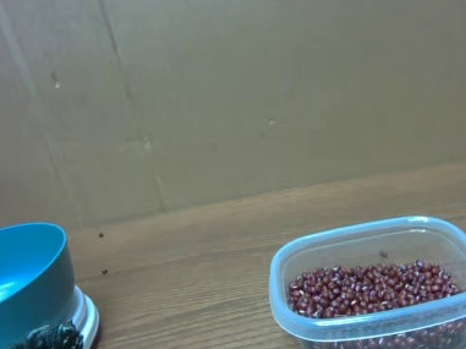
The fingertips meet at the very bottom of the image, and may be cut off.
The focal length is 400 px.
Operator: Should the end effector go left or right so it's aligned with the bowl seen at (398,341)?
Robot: Confirmed: right.
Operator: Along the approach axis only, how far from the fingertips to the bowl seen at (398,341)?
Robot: Approximately 12.9 centimeters.
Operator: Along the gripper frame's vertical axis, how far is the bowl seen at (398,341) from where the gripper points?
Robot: Move 12.3 centimeters down.
